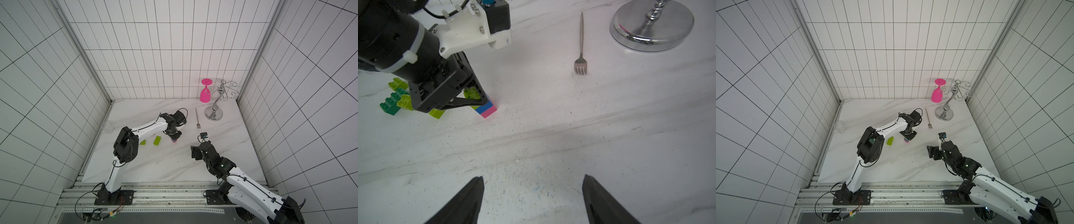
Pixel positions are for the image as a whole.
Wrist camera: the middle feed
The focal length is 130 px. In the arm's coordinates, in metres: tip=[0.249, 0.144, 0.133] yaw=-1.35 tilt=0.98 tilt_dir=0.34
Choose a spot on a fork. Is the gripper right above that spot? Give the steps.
Fork: pixel (580, 66)
Going straight down, the gripper lands at: (545, 186)
Gap right in the image ≈ 0.086 m
Gap up in the image ≈ 0.216 m
Image right, in the arm's axes = (cos(yaw), sin(yaw)) = (cos(-1.35), sin(-1.35)) = (0.219, -0.976)
Image up, in the arm's axes = (-sin(yaw), cos(yaw)) = (0.976, 0.219)
Move = gap right × image right + gap up × image up = 0.086 × (0.219, -0.976) + 0.216 × (0.976, 0.219) = (0.230, -0.037) m
New position = tip + move = (0.249, 0.144) + (0.230, -0.037) = (0.479, 0.107) m
Distance to move = √(0.230² + (-0.037)²) = 0.233 m
Lined up (within 0.02 m)? 0.233 ≥ 0.02, so no
